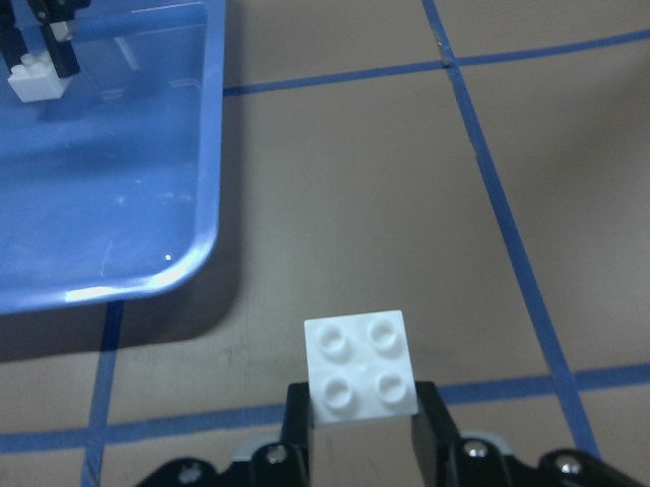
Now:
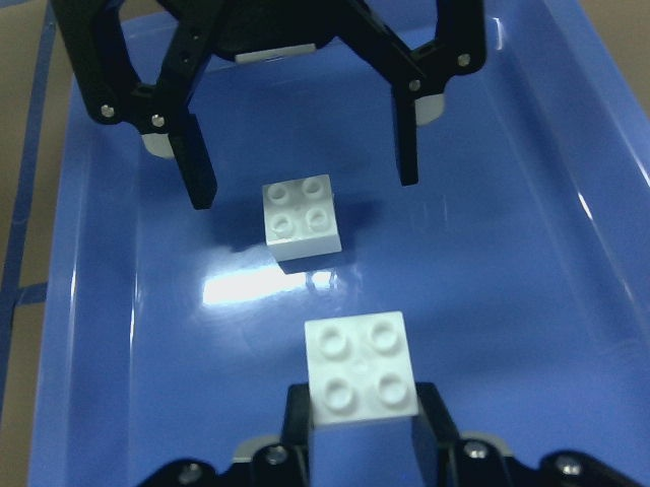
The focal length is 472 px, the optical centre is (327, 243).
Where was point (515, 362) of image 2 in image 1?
[119, 171]
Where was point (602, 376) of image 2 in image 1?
[160, 178]
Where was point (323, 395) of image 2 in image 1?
moved
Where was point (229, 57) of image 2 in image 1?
moved
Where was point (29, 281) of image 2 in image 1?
out of view
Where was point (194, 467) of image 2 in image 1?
on the gripper
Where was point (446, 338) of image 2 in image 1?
[89, 160]
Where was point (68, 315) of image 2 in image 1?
out of view
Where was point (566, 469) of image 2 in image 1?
on the gripper
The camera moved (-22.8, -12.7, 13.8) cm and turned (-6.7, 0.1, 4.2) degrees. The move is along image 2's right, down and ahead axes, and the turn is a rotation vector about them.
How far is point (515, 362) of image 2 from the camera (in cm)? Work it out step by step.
Same point in image 1: (119, 171)
Lens distortion: small
Corrected for the turn = (119, 171) rotated by (6.7, -0.1, -4.2) degrees = (106, 129)
Shift in x = 106 - 515 = -409 px
Pixels from centre = 106 - 327 = -221 px
Depth = (focal length * move right - pixels from centre * move ahead) / shift = (472 * (-22.8) - (-221) * 13.8) / (-409) = (-10761.6 - (-3049.8)) / (-409) = -7711.8 / (-409) = 18.9 cm
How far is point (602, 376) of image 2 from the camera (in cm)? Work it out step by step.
Same point in image 1: (160, 178)
Lens distortion: small
Corrected for the turn = (160, 178) rotated by (6.7, -0.1, -4.2) degrees = (149, 133)
Shift in x = 149 - 602 = -453 px
Pixels from centre = 149 - 327 = -178 px
Depth = (focal length * move right - pixels from centre * move ahead) / shift = (472 * (-22.8) - (-178) * 13.8) / (-453) = (-10761.6 - (-2456.4)) / (-453) = -8305.2 / (-453) = 18.3 cm
